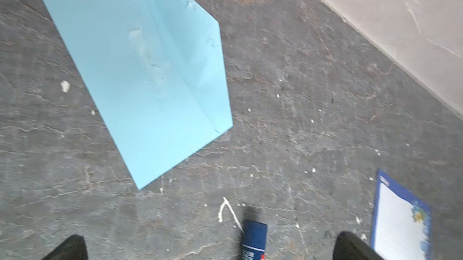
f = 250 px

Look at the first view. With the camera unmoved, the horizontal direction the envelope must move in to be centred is right.
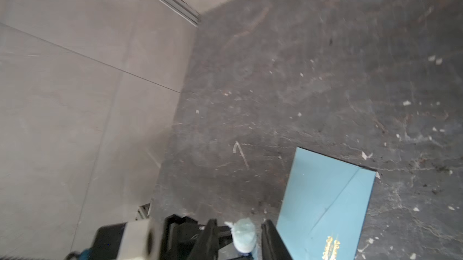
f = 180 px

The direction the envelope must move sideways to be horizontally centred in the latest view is left.
